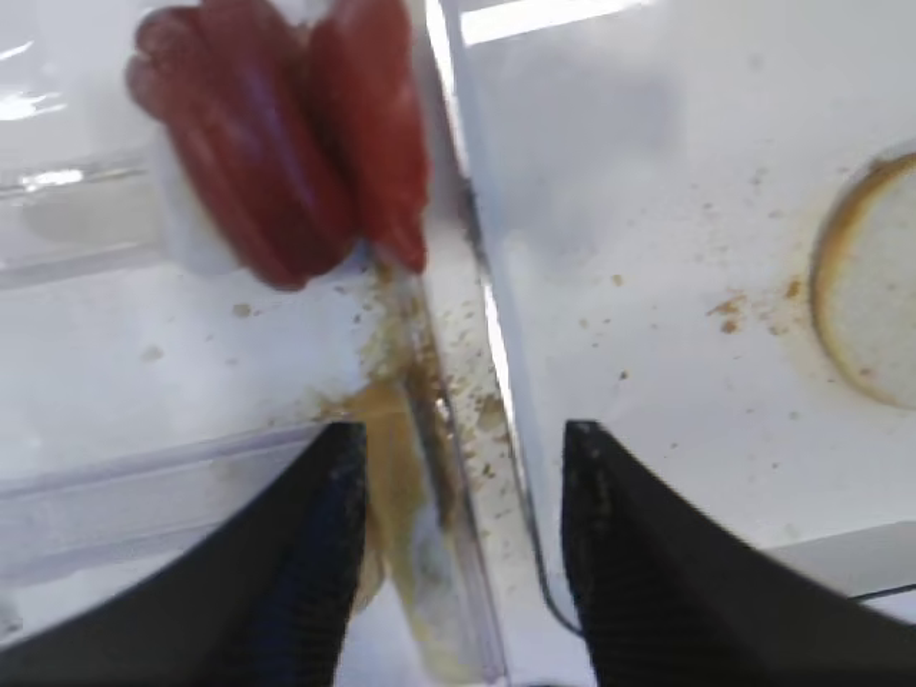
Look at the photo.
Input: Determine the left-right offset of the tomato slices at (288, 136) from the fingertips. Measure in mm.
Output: Should be 43 mm left.
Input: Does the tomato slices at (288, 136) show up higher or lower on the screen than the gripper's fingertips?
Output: The tomato slices at (288, 136) is higher in the frame.
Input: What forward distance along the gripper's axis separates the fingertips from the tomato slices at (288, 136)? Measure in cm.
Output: I'd say 7.5 cm.
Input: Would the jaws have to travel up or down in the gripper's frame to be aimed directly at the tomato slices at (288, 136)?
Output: It's up in the gripper's frame.
